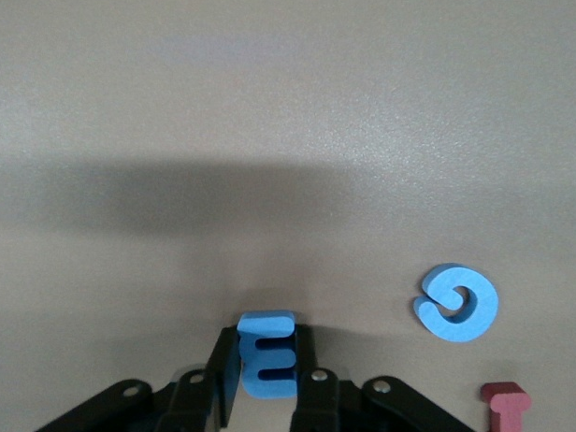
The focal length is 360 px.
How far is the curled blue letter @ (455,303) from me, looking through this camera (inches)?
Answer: 5.8 inches
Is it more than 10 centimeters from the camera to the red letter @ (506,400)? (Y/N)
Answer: Y
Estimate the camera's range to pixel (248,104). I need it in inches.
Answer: 5.8 inches
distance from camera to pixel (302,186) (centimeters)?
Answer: 15.0 centimeters
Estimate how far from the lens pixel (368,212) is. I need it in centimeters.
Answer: 15.1 centimeters
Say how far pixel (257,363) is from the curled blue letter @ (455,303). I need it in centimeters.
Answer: 8.6 centimeters
